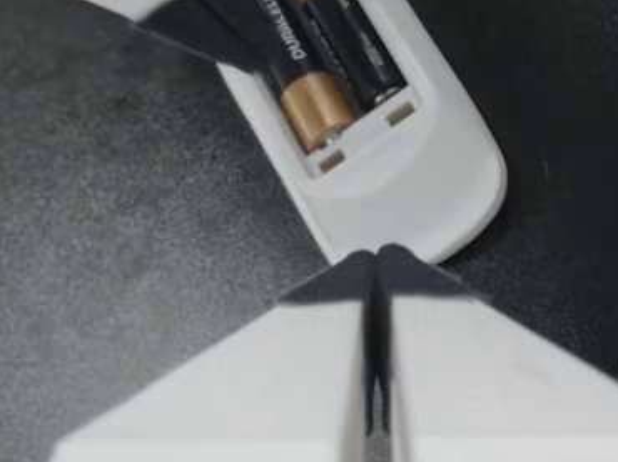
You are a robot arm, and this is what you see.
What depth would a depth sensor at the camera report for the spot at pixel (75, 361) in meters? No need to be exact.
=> 0.30
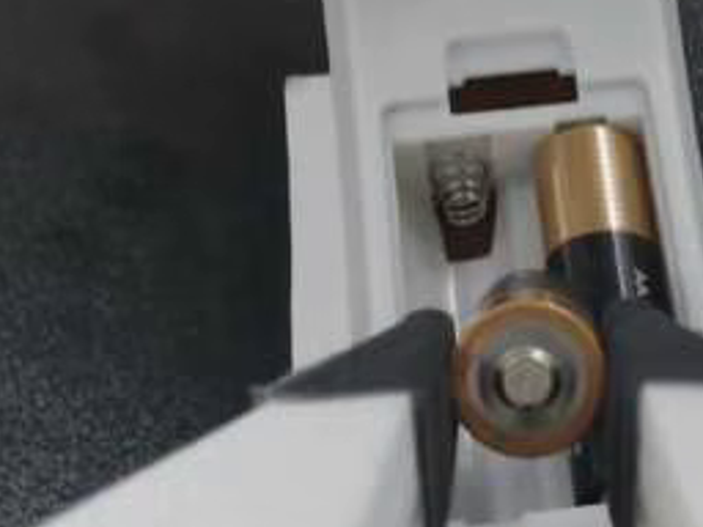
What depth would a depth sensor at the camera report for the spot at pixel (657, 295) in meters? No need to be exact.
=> 0.20
